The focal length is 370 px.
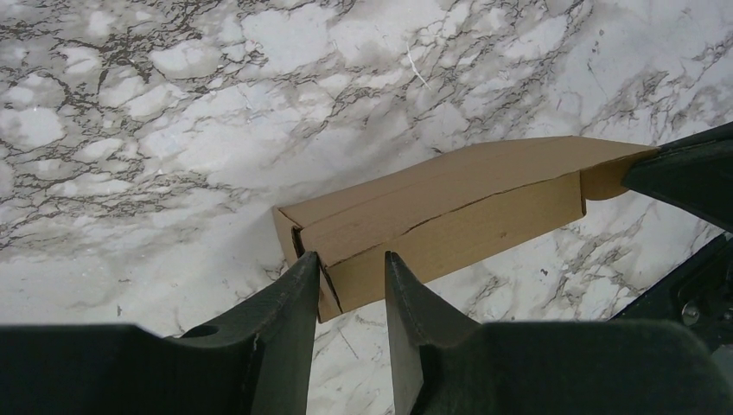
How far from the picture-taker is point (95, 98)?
219mm

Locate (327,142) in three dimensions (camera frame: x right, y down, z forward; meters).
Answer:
(-0.031, -0.050, 0.269)

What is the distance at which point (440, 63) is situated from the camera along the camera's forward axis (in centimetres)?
29.3

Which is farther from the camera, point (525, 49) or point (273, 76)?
point (525, 49)

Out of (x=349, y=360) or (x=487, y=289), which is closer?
(x=349, y=360)

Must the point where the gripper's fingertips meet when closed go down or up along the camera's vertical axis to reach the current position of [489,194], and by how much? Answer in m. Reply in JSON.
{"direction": "up", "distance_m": 0.028}

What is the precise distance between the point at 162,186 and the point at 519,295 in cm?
30.4

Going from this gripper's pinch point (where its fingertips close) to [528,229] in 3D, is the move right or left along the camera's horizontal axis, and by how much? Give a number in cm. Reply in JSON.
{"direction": "right", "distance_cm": 9.7}

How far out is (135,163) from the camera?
0.751 feet

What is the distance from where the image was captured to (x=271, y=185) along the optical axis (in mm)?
258

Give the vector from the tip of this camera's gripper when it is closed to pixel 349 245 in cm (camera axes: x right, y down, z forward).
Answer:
(-0.2, -0.4, 1.5)

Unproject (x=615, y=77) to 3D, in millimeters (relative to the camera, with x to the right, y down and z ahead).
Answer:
(237, -130, 359)

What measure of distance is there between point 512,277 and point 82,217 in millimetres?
327

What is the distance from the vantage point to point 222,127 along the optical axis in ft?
0.800

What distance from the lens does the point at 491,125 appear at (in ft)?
1.034

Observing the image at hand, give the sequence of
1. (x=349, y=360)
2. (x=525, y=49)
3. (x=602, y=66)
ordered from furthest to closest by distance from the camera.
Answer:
(x=602, y=66) → (x=525, y=49) → (x=349, y=360)

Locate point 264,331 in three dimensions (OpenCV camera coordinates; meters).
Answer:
(-0.020, 0.023, 0.072)

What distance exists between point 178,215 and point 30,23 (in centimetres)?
12.9

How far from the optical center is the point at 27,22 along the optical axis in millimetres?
205

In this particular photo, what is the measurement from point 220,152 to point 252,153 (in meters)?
0.020

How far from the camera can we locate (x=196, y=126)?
239mm

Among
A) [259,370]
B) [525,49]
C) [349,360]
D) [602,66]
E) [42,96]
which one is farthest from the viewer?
[602,66]

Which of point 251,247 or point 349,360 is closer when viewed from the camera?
point 251,247

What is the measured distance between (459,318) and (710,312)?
0.524 m

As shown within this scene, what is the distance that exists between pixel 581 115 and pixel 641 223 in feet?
0.468

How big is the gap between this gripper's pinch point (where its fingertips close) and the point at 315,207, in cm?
9.0

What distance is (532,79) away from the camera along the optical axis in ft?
1.068
